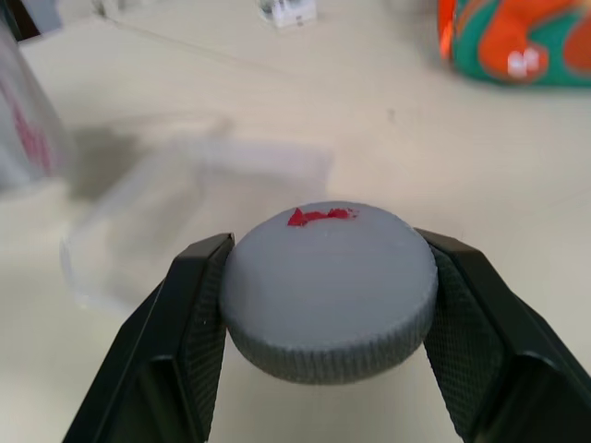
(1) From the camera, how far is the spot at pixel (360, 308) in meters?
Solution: Looks like 0.070 metres.
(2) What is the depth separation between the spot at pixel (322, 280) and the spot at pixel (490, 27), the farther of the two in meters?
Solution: It's 0.208 metres deeper.
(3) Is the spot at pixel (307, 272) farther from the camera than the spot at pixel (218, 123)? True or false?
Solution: False
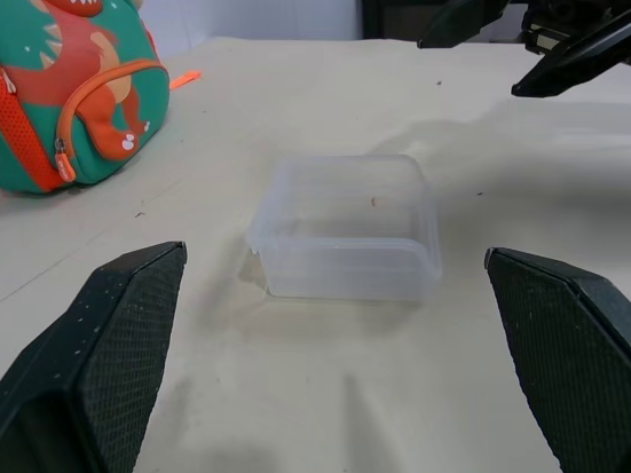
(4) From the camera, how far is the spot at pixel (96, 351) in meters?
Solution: Looks like 0.061 metres.
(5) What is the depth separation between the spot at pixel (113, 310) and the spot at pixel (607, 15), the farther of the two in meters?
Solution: It's 0.163 metres deeper.
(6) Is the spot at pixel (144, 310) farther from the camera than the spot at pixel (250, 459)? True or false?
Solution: False
